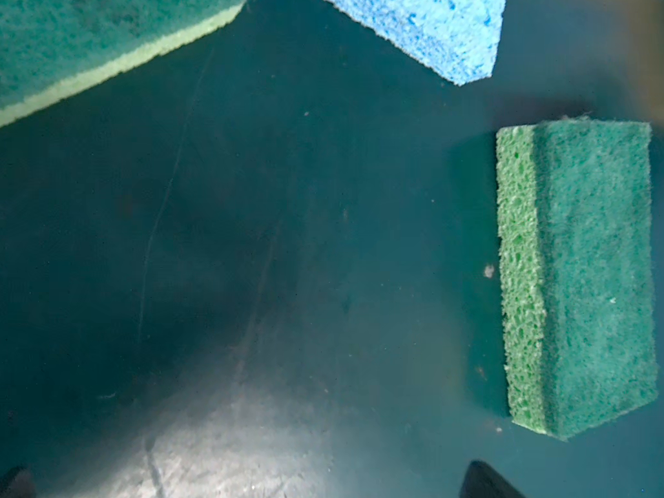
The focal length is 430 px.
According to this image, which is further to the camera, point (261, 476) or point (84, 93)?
point (261, 476)

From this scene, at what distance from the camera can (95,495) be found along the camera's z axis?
10.8 cm

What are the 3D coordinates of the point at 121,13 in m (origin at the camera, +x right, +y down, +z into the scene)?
(-0.047, -0.049, 0.086)

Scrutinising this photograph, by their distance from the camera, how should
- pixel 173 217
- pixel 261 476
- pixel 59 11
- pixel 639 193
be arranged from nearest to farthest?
pixel 59 11, pixel 173 217, pixel 261 476, pixel 639 193

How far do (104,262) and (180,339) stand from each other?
29 mm

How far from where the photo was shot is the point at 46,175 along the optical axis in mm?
95

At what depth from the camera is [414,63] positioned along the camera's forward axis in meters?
0.160

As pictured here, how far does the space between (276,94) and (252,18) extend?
0.022 meters

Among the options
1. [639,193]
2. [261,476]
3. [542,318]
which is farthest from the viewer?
[639,193]

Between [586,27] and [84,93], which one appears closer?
[84,93]

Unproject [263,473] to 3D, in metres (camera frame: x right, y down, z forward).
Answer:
(-0.022, 0.064, 0.136)

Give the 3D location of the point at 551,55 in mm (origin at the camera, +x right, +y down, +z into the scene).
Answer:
(92, -79, 204)

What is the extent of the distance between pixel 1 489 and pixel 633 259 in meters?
0.229

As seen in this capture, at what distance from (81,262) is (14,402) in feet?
0.113

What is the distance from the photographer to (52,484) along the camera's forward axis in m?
0.102

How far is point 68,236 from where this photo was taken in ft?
0.326

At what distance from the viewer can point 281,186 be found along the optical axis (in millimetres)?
133

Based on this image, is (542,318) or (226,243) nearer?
(226,243)

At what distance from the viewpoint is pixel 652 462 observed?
269mm

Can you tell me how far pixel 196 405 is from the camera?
0.402ft

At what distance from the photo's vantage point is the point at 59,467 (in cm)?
10.2

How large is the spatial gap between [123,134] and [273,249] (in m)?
0.054

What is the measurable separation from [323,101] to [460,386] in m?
0.115
